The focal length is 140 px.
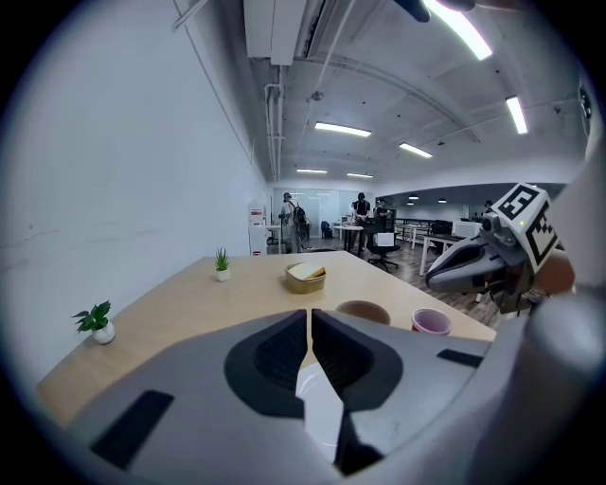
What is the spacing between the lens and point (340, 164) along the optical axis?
198.64 inches

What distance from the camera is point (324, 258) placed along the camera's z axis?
0.867 meters

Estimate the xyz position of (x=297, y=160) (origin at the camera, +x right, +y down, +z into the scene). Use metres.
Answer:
(-0.342, -3.014, 4.941)

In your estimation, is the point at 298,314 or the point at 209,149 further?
the point at 209,149

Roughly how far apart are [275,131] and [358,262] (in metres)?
3.196

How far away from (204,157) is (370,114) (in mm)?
3726

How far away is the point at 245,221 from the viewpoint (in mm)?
2413

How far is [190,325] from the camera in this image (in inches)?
10.40

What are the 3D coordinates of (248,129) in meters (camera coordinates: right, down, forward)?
(-1.131, -2.167, 2.245)

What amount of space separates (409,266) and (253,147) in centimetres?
437.4

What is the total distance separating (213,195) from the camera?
44.06 inches

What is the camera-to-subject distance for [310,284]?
44.9 centimetres

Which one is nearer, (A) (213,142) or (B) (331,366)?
(B) (331,366)

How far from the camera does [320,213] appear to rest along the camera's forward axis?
17.163 feet

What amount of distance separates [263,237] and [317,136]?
3.334 meters

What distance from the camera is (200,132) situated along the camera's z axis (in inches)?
29.79
